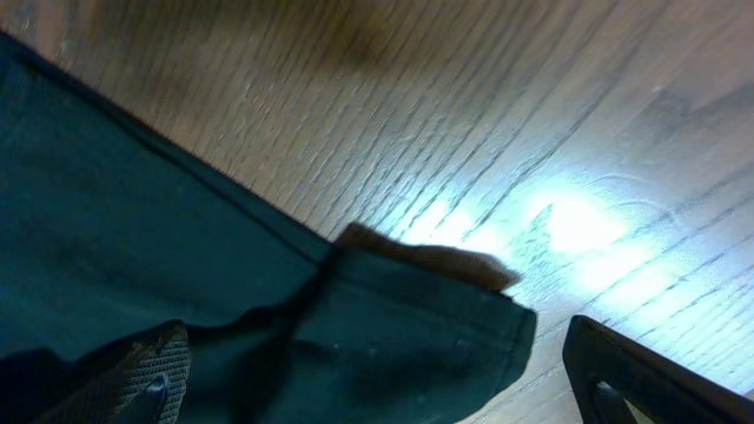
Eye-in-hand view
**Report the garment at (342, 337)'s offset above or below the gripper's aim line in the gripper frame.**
The up/down offset of the garment at (342, 337) from the tool axis, in the gripper's frame, is 0.049 meters down.

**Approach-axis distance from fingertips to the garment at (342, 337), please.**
The garment at (342, 337) lies ahead of the gripper tips, along the gripper axis, by 0.057 meters.

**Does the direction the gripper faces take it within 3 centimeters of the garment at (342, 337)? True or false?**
False.

